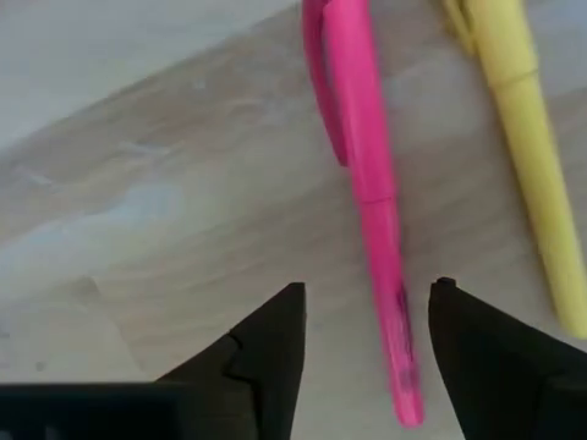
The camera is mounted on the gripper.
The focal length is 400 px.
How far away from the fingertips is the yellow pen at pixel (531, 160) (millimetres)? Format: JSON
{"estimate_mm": 60}
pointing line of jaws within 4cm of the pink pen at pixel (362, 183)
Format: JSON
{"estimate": true}
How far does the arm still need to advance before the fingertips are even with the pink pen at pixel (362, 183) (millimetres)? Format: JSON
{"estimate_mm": 17}
